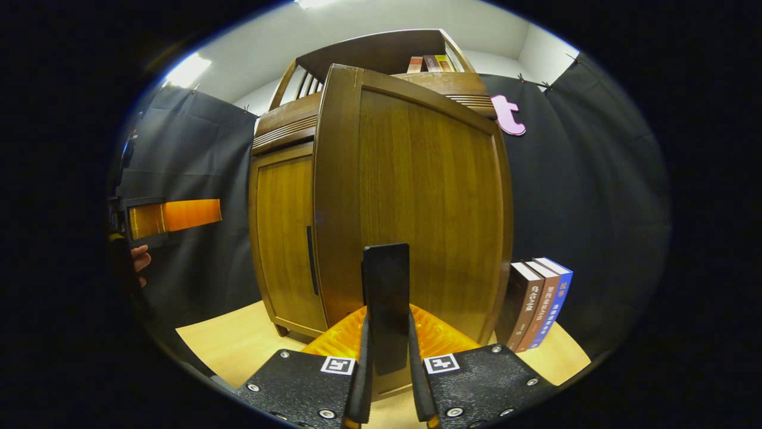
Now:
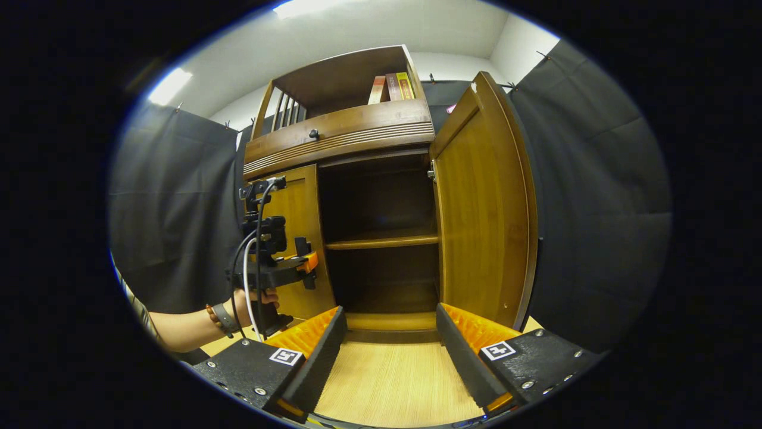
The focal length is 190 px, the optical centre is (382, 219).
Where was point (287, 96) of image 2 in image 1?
[311, 76]
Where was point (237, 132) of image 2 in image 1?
[255, 117]
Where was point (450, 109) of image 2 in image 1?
hidden
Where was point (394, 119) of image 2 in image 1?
[444, 88]
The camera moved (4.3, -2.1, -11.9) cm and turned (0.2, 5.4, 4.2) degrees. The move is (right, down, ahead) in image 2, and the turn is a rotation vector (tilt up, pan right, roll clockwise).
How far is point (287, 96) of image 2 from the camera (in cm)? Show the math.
Match in image 1: (311, 76)
Lens distortion: too large to triangulate
Depth ≈ 67.1 cm
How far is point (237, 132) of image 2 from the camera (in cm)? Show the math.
Match in image 1: (255, 117)
Lens distortion: too large to triangulate
Depth ≈ 109.2 cm
